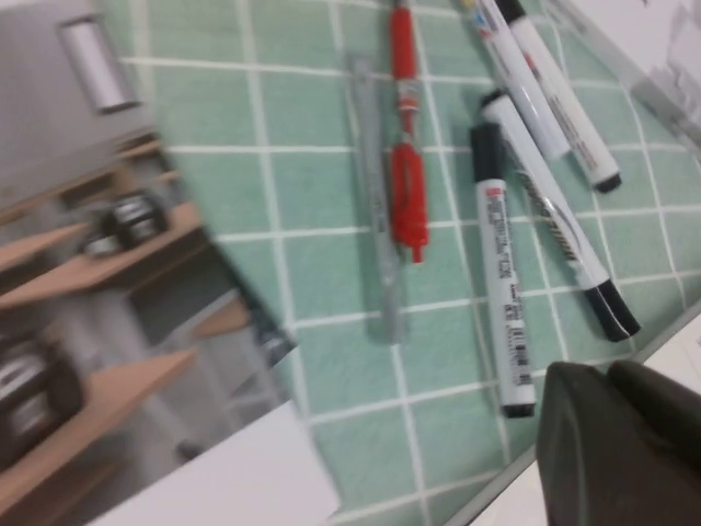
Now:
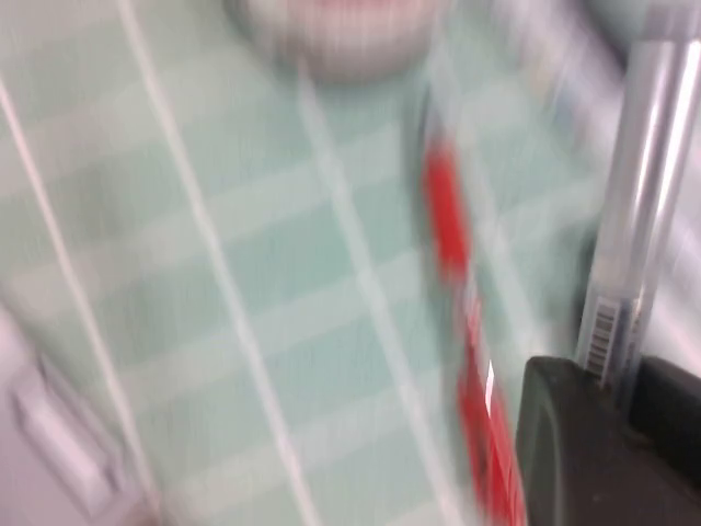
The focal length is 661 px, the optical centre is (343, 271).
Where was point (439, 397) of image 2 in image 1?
[377, 152]
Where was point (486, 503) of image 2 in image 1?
[397, 232]
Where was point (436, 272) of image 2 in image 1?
[389, 69]
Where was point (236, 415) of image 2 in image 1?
[225, 111]
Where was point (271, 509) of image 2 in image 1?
[238, 186]
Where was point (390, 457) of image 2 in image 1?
[334, 181]
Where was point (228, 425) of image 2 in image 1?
[217, 115]
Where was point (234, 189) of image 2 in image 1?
out of view
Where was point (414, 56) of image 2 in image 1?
out of view
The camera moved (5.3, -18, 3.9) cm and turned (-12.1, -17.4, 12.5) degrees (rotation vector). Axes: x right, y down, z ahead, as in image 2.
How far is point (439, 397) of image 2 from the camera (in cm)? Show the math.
Match in image 1: (377, 152)
Lens distortion: small
Without the rotation = (377, 152) rotated by (12.1, 17.4, -12.5) degrees = (549, -41)
Disparity in y = -41 − 397 = -438 px
Pixels from centre = -41 − 271 = -312 px
Depth = (focal length × move down − pixels from centre × move ahead) ÷ disparity = (661 × (-18) − (-312) × 3.9) ÷ (-438) = (-11898 − (-1216.8)) ÷ (-438) = -10681.2 ÷ (-438) = 24.4 cm
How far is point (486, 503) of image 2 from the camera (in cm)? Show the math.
Match in image 1: (397, 232)
Lens distortion: small
Without the rotation = (397, 232) rotated by (12.1, 17.4, -12.5) degrees = (589, 44)
Disparity in y = 44 − 503 = -459 px
Pixels from centre = 44 − 271 = -227 px
Depth = (focal length × move down − pixels from centre × move ahead) ÷ disparity = (661 × (-18) − (-227) × 3.9) ÷ (-459) = (-11898 − (-885.3)) ÷ (-459) = -11012.7 ÷ (-459) = 24.0 cm
